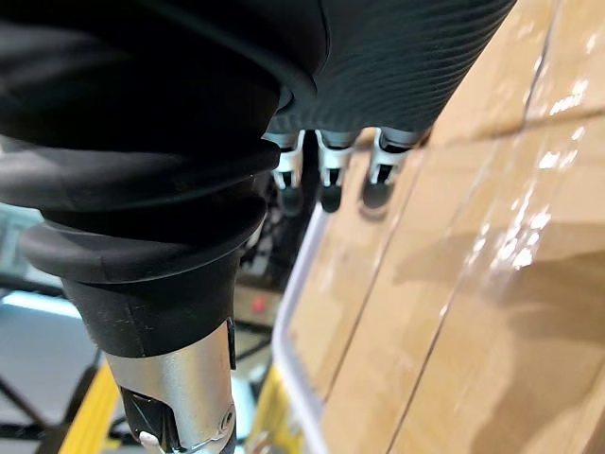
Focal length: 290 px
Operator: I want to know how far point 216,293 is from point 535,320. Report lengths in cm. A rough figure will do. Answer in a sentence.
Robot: As the crow flies, point 216,293 to point 535,320 is 15 centimetres.
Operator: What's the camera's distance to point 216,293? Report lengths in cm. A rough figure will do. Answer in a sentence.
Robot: From where the picture was taken, point 216,293 is about 6 centimetres away.
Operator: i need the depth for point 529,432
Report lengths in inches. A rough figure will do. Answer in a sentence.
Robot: Along the camera's viewing axis, point 529,432 is 5 inches out.
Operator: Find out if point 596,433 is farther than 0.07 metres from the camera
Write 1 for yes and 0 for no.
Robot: 1
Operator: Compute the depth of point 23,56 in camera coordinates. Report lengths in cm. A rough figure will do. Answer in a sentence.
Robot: The depth of point 23,56 is 4 centimetres.
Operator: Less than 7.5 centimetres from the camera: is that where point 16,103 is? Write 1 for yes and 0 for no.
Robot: 1
